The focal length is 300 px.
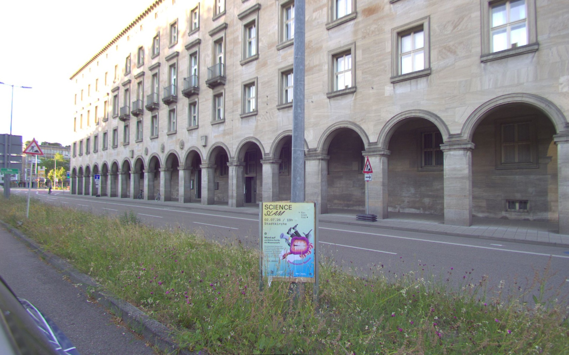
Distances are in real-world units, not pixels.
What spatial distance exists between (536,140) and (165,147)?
91.0 feet

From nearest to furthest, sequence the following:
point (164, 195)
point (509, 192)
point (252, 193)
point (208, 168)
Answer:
point (509, 192) < point (208, 168) < point (252, 193) < point (164, 195)

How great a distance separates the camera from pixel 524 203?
537 inches

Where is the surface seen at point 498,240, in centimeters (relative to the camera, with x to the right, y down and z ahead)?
(724, 205, 982)

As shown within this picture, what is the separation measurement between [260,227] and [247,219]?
3.59 m

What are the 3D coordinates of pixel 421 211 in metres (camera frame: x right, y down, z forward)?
(7.80, 1.89, 16.34)

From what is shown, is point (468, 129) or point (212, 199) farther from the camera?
point (212, 199)

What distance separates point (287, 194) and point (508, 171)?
13.6 meters

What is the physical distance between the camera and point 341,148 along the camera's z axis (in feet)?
65.1

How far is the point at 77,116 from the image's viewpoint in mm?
49662

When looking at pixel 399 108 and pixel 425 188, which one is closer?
pixel 399 108

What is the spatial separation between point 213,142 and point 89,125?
3352 centimetres

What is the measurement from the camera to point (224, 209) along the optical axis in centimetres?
2120

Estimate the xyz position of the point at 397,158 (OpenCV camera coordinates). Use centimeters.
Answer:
(688, -105, 1734)

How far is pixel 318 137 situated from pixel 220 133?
364 inches

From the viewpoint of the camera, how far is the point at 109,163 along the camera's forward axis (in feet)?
127

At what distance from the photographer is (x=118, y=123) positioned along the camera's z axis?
123 feet

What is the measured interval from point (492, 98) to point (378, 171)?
209 inches

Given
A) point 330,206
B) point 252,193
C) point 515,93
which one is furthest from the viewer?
point 252,193

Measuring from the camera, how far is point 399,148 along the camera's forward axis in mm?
17262

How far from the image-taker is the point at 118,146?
37.0 meters

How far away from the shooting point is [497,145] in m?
14.2

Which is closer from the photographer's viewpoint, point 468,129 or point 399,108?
point 468,129
